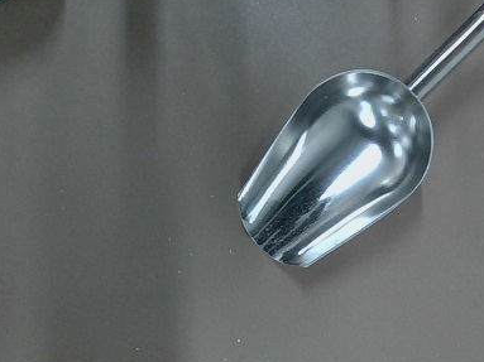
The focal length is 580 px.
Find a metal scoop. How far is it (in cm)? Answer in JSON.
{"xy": [349, 157], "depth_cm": 39.8}
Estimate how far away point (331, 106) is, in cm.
39.5
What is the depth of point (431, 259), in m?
0.426
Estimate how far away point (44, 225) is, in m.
0.408
